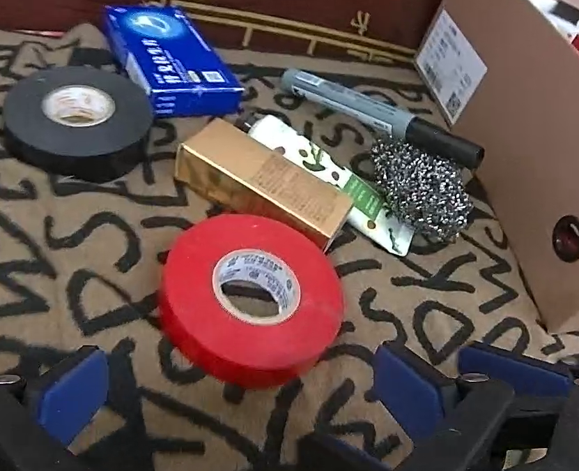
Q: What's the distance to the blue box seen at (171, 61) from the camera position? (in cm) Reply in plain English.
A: 28.7 centimeters.
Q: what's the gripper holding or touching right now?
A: It doesn't appear to be holding anything; the jaws look open and empty.
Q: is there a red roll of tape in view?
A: Yes, there is.
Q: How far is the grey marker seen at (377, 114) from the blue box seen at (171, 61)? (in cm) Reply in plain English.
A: I get 12.2 centimeters.
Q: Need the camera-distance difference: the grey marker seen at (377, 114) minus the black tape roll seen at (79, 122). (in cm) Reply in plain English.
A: Looks like 5.5 centimeters.
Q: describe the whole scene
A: Several small items sit close together on a brown surface with dark squiggly lines, including two tape rolls, a blue box, a tan block, a marker and a clump of metallic scrubber. There's also a white and green item partly hidden by the tan block, and a large brown object on the right. Blue and dark gripper parts show along the bottom edge.
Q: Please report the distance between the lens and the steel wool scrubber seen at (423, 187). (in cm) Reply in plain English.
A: Around 26.0 centimeters.
